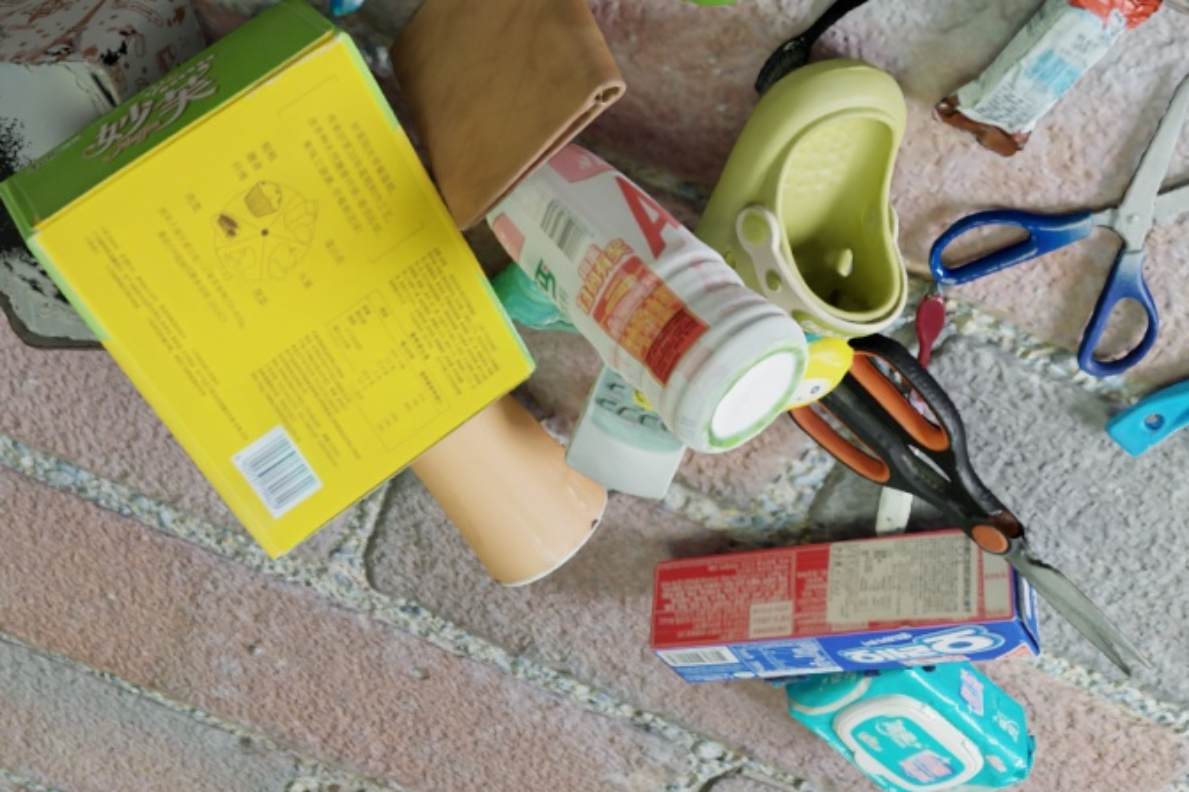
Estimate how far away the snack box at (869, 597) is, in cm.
88.3
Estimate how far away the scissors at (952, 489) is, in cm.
81.1
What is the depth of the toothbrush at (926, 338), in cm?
82.3
